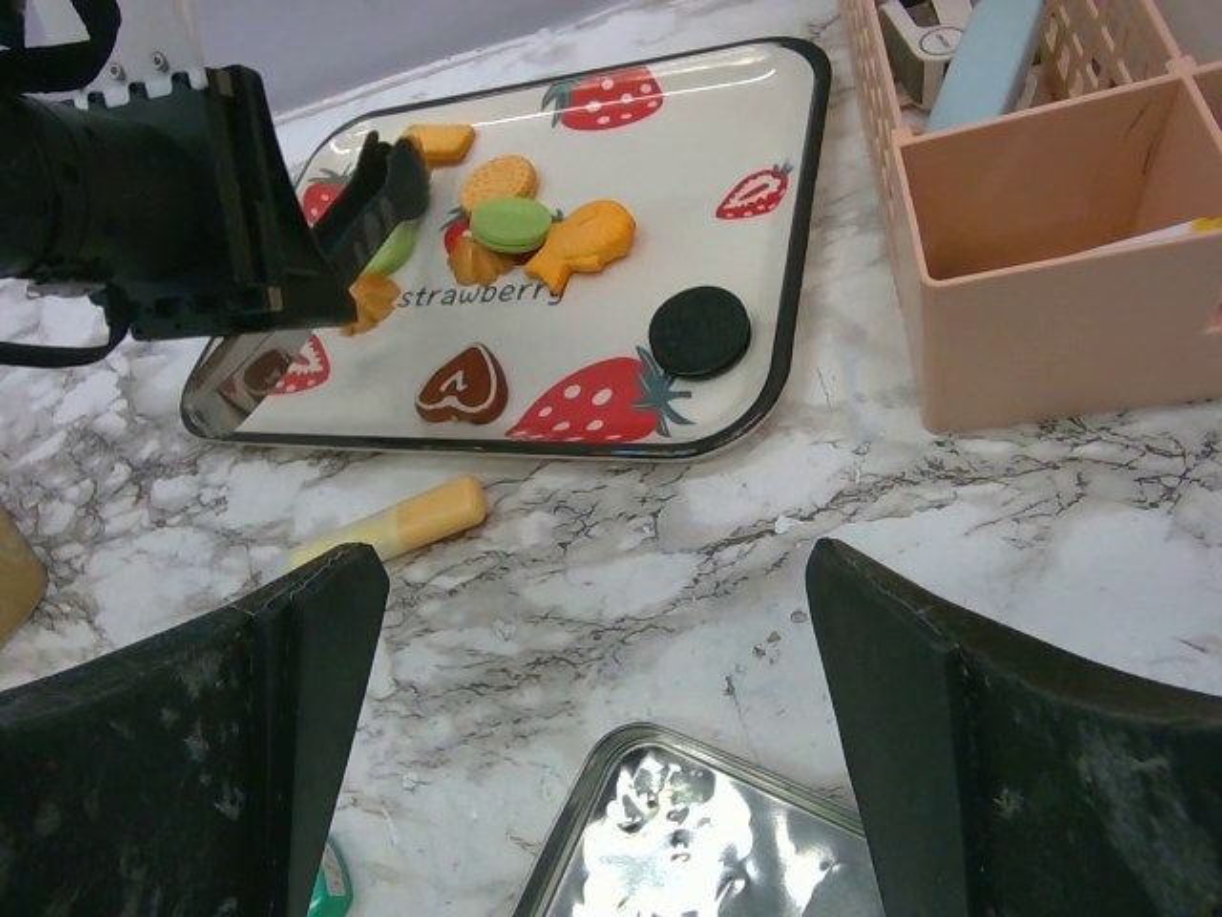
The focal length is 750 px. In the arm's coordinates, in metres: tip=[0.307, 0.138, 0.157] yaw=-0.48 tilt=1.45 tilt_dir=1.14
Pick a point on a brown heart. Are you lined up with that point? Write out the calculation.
Brown heart: at (468, 390)
Spot straight below the gripper: (742, 726)
Gap right in the image: about -0.114 m
Gap up in the image: about 0.165 m
Image right, in the arm's axes = (cos(yaw), sin(yaw)) = (cos(-0.48), sin(-0.48)) = (0.887, -0.462)
Image up, in the arm's axes = (-sin(yaw), cos(yaw)) = (0.462, 0.887)
Move = gap right * image right + gap up * image up = -0.114 * (0.887, -0.462) + 0.165 * (0.462, 0.887) = (-0.025, 0.199) m
Goal = tip + move = (0.307, 0.138) + (-0.025, 0.199) = (0.282, 0.337) m
Distance to move = sqrt((-0.025)^2 + 0.199^2) = 0.201 m
Lined up (within 0.02 m)? 0.201 >= 0.02, so no
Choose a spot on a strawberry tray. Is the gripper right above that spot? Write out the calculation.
Strawberry tray: at (701, 142)
Spot straight below the gripper: (742, 726)
Gap right in the image: about 0.011 m, after correcting for the viewing angle (in raw pixels, the point is left of the landing spot)
Gap up in the image: about 0.306 m
Image right, in the arm's axes = (cos(yaw), sin(yaw)) = (cos(-0.48), sin(-0.48)) = (0.887, -0.462)
Image up, in the arm's axes = (-sin(yaw), cos(yaw)) = (0.462, 0.887)
Move = gap right * image right + gap up * image up = 0.011 * (0.887, -0.462) + 0.306 * (0.462, 0.887) = (0.151, 0.266) m
Goal = tip + move = (0.307, 0.138) + (0.151, 0.266) = (0.458, 0.404) m
Distance to move = sqrt(0.151^2 + 0.266^2) = 0.306 m
Lined up (within 0.02 m)? 0.306 >= 0.02, so no
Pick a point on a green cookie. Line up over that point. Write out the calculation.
Green cookie: at (506, 224)
Spot straight below the gripper: (742, 726)
Gap right in the image: about -0.095 m
Gap up in the image: about 0.265 m
Image right, in the arm's axes = (cos(yaw), sin(yaw)) = (cos(-0.48), sin(-0.48)) = (0.887, -0.462)
Image up, in the arm's axes = (-sin(yaw), cos(yaw)) = (0.462, 0.887)
Move = gap right * image right + gap up * image up = -0.095 * (0.887, -0.462) + 0.265 * (0.462, 0.887) = (0.038, 0.279) m
Goal = tip + move = (0.307, 0.138) + (0.038, 0.279) = (0.345, 0.417) m
Distance to move = sqrt(0.038^2 + 0.279^2) = 0.282 m
Lined up before the move (within 0.02 m)? 0.282 >= 0.02, so no
